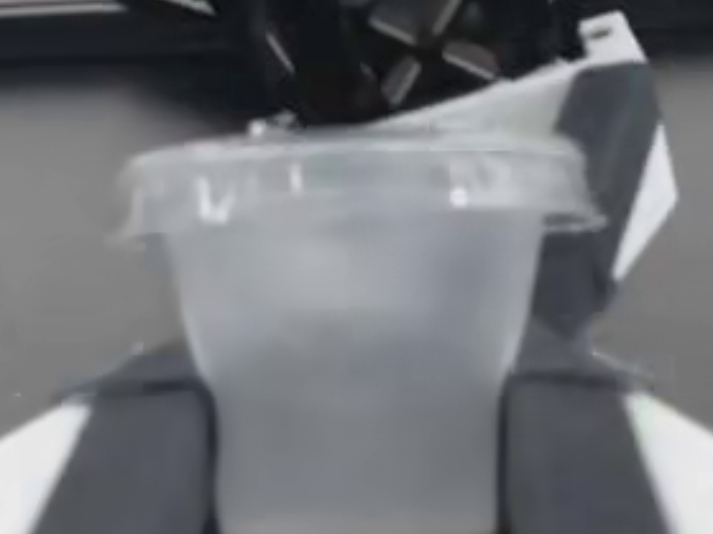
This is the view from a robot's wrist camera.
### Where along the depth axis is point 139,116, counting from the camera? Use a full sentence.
Point 139,116 has a depth from the camera of 23.0 inches.

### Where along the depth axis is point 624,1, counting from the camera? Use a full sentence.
Point 624,1 has a depth from the camera of 23.7 inches.

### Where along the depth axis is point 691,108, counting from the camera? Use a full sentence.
Point 691,108 has a depth from the camera of 22.2 inches.

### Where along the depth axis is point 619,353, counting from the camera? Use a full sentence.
Point 619,353 has a depth from the camera of 16.3 inches.

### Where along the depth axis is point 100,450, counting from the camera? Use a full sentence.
Point 100,450 has a depth from the camera of 3.5 inches.

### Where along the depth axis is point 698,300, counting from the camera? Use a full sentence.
Point 698,300 has a depth from the camera of 17.3 inches.

